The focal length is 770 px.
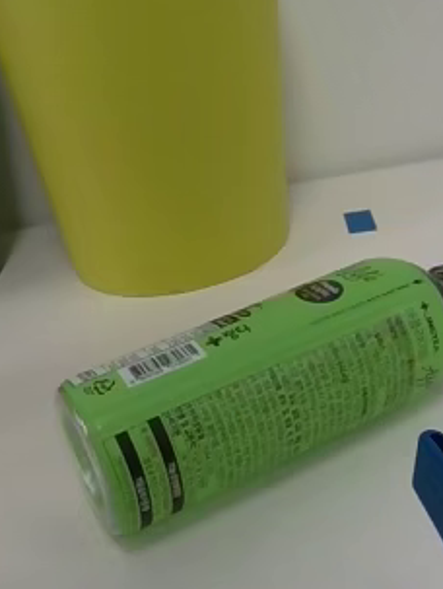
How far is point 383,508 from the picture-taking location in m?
0.303

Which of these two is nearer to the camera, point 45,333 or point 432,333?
point 432,333

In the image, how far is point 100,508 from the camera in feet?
0.994

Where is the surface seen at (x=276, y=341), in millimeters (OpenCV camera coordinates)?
(21, 18, 307)

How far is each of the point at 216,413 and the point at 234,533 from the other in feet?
0.160

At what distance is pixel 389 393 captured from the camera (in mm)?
332

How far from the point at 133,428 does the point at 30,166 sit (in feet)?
1.325

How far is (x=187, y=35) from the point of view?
41.5 centimetres

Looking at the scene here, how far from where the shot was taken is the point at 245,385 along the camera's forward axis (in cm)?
29.7

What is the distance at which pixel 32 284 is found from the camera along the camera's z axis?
0.544 metres

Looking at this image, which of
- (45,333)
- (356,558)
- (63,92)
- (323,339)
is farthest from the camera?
(45,333)

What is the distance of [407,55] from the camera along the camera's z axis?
1.986ft

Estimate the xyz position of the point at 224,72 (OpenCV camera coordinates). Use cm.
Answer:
(0.2, -12.9, 43.8)

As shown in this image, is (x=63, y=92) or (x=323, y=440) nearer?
(x=323, y=440)

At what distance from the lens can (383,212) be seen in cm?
55.9

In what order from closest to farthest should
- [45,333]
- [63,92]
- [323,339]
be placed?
[323,339], [63,92], [45,333]

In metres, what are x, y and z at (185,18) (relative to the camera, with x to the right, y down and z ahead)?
(-0.019, -0.152, 0.410)

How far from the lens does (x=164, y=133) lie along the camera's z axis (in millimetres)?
440

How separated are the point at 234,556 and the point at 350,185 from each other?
1.276 ft

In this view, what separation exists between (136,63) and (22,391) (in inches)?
7.59

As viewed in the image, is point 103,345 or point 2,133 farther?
point 2,133

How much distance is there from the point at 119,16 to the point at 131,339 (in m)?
0.183

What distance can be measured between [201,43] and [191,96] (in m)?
0.030
